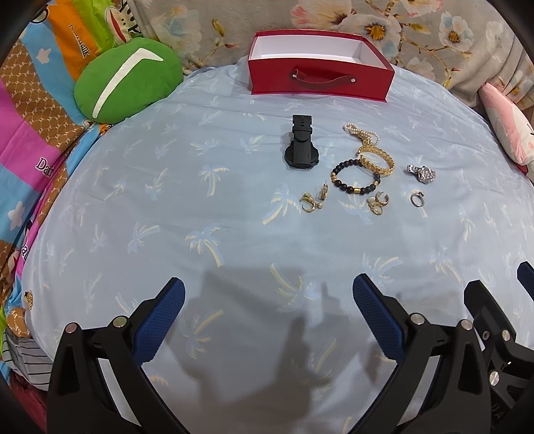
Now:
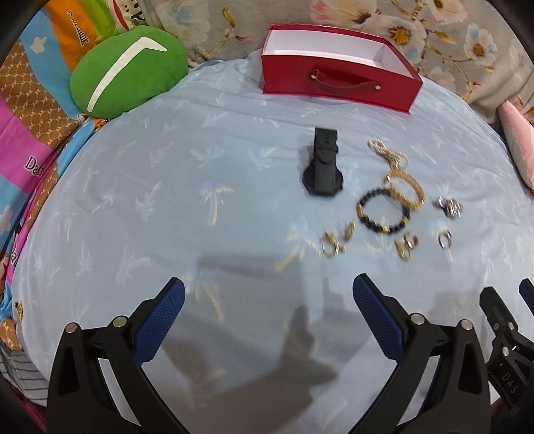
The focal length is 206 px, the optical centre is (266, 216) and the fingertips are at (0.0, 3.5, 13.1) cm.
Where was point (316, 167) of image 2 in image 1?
[294, 145]
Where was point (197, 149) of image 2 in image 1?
[196, 141]
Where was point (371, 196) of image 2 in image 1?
[344, 166]
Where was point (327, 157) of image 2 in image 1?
[303, 137]
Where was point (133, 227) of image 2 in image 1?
[143, 206]
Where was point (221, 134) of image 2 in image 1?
[216, 129]
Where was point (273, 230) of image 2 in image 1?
[261, 196]
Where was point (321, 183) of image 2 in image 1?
[299, 157]
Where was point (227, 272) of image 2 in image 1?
[224, 228]
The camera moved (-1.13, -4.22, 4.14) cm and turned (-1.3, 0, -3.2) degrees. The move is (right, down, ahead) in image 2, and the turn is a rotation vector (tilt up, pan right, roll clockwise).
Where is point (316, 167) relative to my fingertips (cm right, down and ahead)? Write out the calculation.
In image 1: (294, 145)
Lens distortion: small
Without the rotation = (294, 145) rotated by (1.3, 0, 3.2) degrees = (298, 141)
Disparity in y = 141 − 167 = -26 px
Pixels from centre = 141 − 216 = -75 px
Depth = (focal length × move down − pixels from centre × move ahead) / disparity = (206 × (-4.22) − (-75) × 4.14) / (-26) = (-869.32 − (-310.5)) / (-26) = -558.82 / (-26) = 21.5 cm
Right of the camera ≈ 5.3 cm
Down from the camera ≈ -5.4 cm
Offset = (right, down, depth) − fingertips = (5.3, -5.4, 21.5) − (0.0, 3.5, 13.1) = (5.3, -8.9, 8.4) cm
Between the fingers? no
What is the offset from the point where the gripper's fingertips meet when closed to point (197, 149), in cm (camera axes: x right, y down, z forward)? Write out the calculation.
In image 1: (196, 141)
Lens distortion: too large to triangulate
Depth by eye ≈ 26.8 cm
Right of the camera ≈ -9.8 cm
Down from the camera ≈ -9.5 cm
Offset = (right, down, depth) − fingertips = (-9.8, -9.5, 26.8) − (0.0, 3.5, 13.1) = (-9.8, -13.0, 13.7) cm
Between the fingers? no
